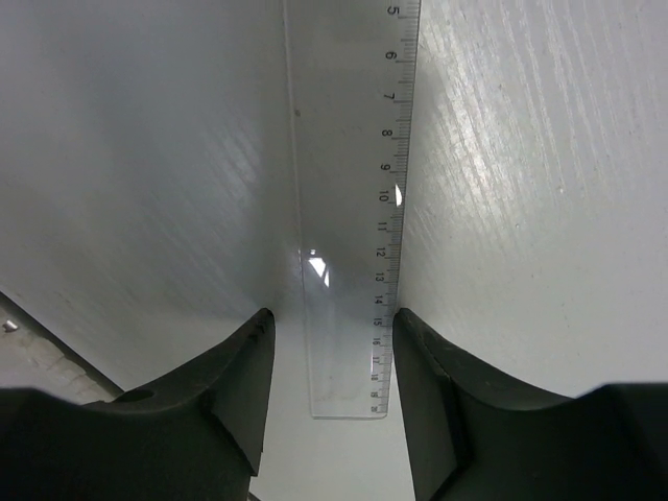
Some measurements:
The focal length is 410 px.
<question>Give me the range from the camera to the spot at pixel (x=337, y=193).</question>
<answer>The spot at pixel (x=337, y=193) sits about 0.123 m away.</answer>
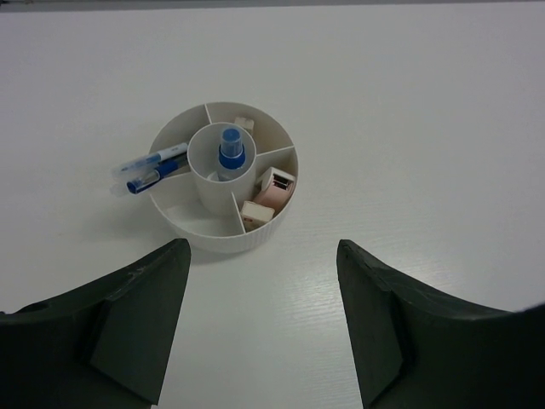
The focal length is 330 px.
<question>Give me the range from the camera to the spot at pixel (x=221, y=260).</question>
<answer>The spot at pixel (x=221, y=260) sits about 0.376 m away.</answer>
